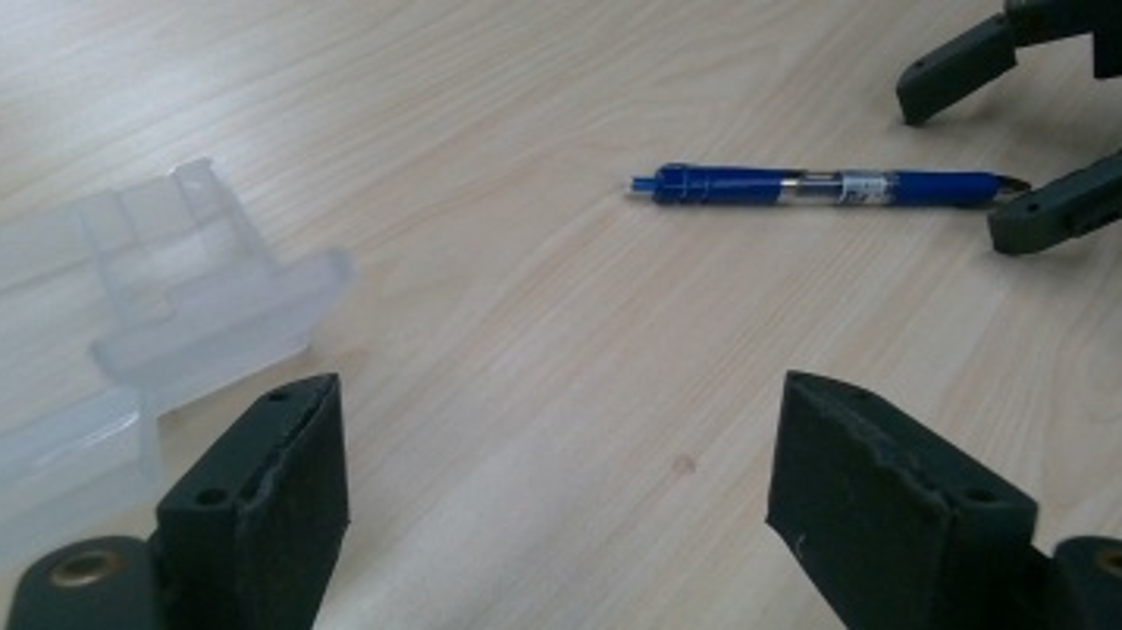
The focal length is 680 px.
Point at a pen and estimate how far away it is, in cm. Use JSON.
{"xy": [819, 186], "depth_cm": 23.7}
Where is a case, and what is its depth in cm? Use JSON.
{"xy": [67, 362], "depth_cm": 19.1}
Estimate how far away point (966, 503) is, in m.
0.066
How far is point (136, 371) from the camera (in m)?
0.173
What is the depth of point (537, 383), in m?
0.195
